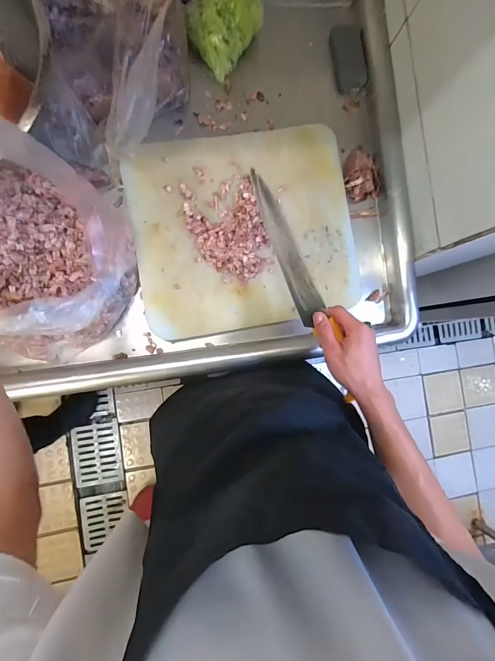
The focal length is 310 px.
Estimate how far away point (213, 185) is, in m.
0.532
